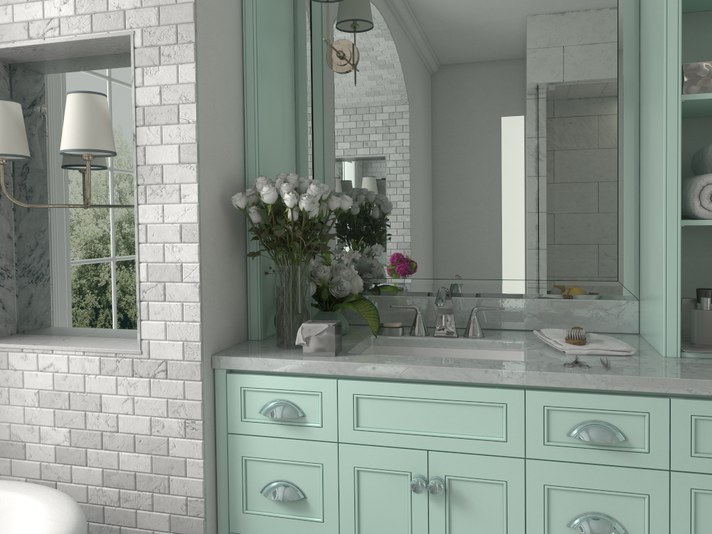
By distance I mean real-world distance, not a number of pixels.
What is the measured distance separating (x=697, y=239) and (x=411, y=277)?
44.7 inches

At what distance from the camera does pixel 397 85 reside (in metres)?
2.68

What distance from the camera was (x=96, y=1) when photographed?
2.14 meters

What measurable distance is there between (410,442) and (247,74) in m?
1.49

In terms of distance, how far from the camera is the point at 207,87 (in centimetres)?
213

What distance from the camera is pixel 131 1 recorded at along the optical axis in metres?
2.11

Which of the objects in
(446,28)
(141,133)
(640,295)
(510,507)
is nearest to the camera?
(510,507)

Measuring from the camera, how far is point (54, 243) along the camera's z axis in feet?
8.00

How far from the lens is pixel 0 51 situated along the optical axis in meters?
2.28

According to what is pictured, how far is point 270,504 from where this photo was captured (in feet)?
6.96

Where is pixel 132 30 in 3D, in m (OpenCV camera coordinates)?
(-0.76, -0.72, 2.11)

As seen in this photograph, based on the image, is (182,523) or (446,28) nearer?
(182,523)

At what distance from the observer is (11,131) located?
2.17 metres

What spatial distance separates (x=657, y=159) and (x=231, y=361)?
5.32 ft

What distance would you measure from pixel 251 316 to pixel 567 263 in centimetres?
130

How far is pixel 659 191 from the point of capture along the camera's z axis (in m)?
2.08

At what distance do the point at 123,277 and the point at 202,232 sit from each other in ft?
1.60

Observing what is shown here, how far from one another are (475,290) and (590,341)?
567 millimetres

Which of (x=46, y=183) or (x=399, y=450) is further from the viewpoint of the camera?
(x=46, y=183)

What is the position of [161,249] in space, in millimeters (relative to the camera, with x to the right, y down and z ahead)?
(-665, 28, 2106)

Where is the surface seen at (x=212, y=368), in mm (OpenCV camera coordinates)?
(-501, 443, 2148)

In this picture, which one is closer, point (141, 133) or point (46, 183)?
point (141, 133)

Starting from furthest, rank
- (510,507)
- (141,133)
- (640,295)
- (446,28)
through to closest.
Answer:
(446,28) > (640,295) > (141,133) > (510,507)
